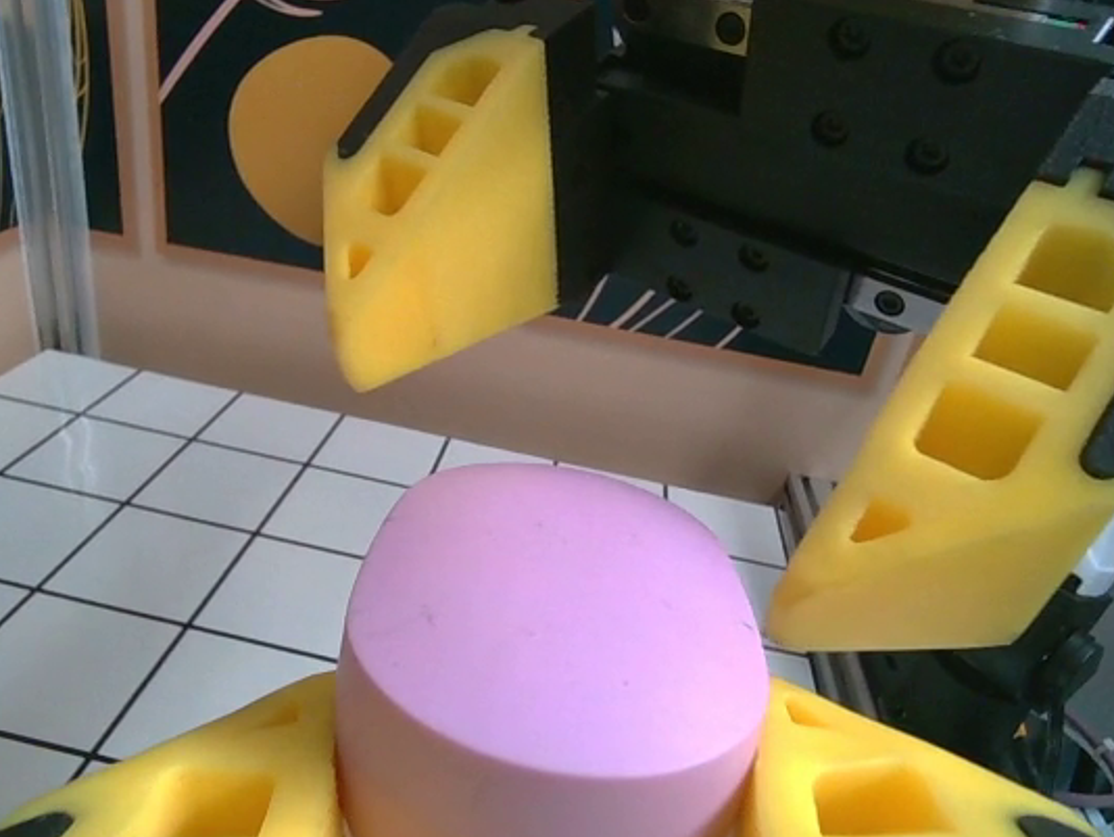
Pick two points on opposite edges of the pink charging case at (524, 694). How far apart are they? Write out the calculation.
Actual size ≈ 3.6 cm
Edge pixels: (336, 694), (766, 694)
Size in the image = 766 − 336 = 430 px
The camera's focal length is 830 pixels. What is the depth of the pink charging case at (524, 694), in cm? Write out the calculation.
Depth = focal length × actual size ÷ size in the image = 830 × 3.6 ÷ 430 = 6.9 cm
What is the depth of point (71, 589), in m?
0.517
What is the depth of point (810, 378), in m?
0.757
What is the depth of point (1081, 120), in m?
0.102
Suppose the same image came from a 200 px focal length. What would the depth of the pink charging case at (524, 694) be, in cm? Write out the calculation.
Depth = focal length × actual size ÷ size in the image = 200 × 3.6 ÷ 430 = 1.7 cm
